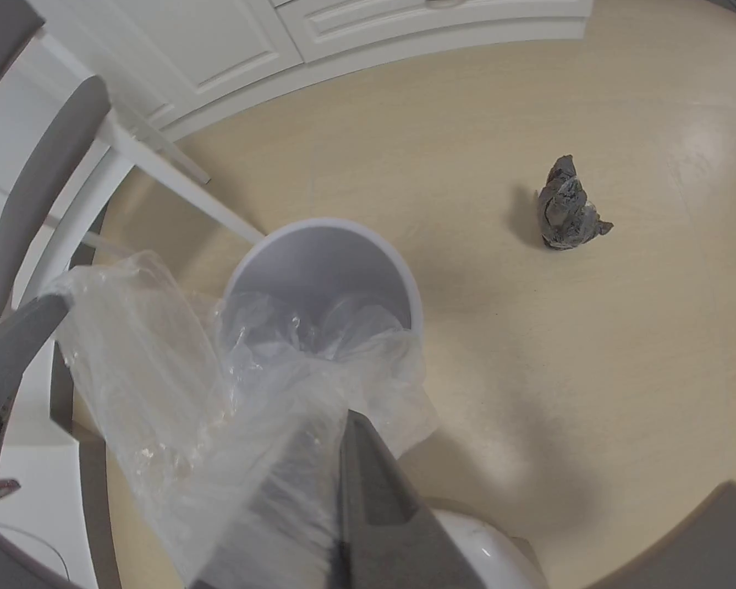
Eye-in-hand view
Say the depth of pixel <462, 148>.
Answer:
Estimated at 53.9cm.
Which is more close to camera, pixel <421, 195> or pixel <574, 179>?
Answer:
Going with pixel <574, 179>.
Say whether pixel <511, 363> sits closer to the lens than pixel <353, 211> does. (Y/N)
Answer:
Y
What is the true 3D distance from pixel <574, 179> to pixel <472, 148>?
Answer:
Approximately 26.9cm.
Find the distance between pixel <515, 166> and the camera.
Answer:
It's 50.3cm away.
